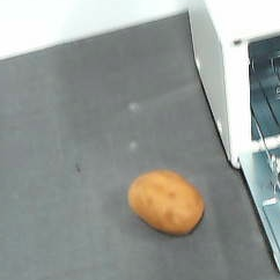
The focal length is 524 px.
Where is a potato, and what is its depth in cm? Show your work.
Position in the image: (165, 200)
Endpoints: (136, 178), (196, 225)
Apparent span = sqrt((196 - 136)**2 + (225 - 178)**2) = 76 px
Physical span ~ 8.7 cm
Depth = focal length * physical span / apparent span = 524 * 8.7 / 76 = 60.0 cm
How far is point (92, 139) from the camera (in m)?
0.707
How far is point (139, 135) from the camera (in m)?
0.699
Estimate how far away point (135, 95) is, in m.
0.749
